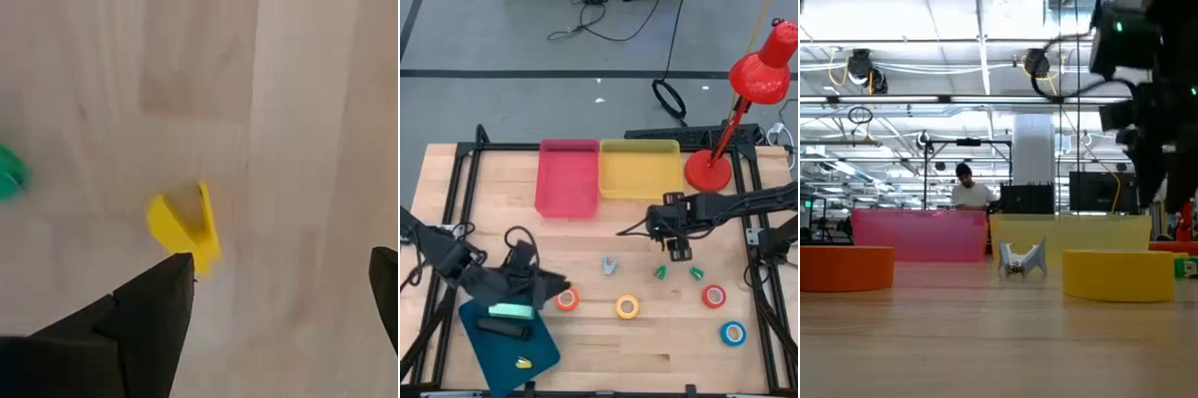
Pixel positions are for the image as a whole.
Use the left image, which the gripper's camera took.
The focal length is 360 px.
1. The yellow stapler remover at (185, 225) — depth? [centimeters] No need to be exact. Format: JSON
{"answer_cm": 16}
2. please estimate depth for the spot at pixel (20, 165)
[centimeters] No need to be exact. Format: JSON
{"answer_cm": 15}
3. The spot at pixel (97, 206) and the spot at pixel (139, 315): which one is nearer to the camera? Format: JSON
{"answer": "spot at pixel (139, 315)"}
